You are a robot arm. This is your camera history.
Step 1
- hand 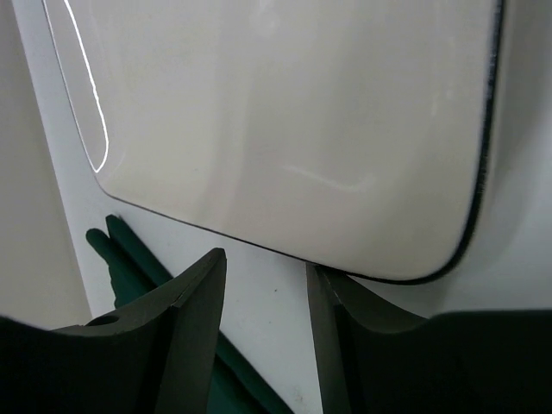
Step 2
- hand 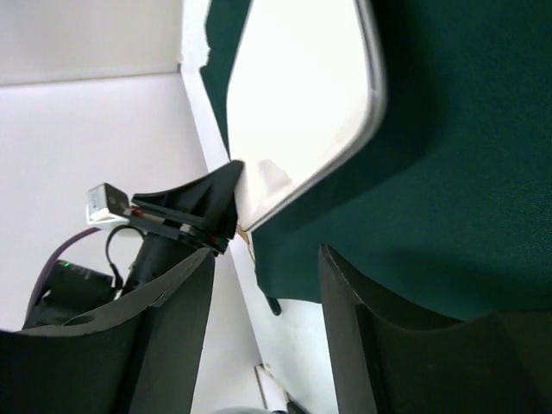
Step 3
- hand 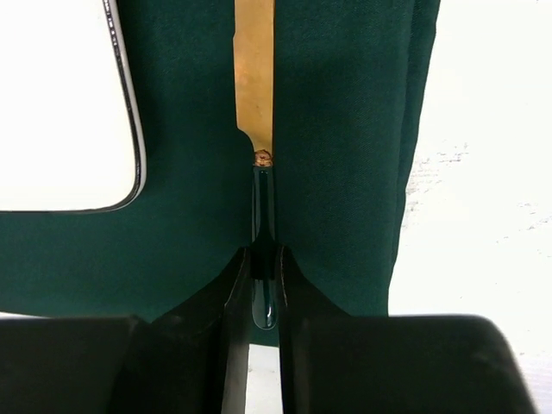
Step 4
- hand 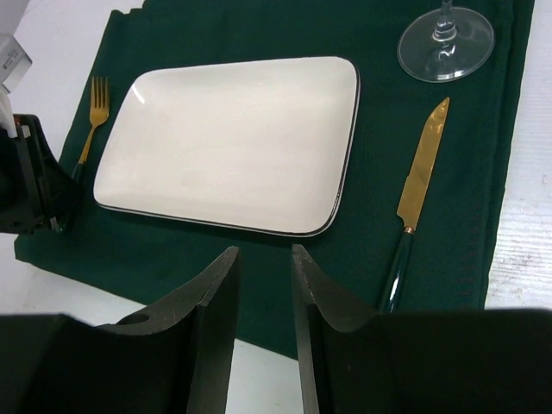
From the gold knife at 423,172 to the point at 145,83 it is twelve inches.
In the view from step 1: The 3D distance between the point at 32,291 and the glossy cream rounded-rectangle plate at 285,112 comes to twenty-four inches.
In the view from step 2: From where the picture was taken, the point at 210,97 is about nineteen inches away.
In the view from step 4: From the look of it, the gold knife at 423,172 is ten inches from the camera.
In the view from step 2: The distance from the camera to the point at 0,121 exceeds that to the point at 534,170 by twenty-three inches.
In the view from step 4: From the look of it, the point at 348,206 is eleven inches from the camera.
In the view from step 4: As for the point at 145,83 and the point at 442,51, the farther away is the point at 145,83.
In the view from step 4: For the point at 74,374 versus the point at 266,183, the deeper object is the point at 266,183.
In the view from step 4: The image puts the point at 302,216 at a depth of ten inches.
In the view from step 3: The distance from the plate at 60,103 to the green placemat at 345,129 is five inches.
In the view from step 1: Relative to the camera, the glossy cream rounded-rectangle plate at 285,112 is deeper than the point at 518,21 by two inches.
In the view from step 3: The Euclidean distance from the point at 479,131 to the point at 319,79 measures three inches.
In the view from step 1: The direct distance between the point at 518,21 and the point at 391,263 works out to three inches.
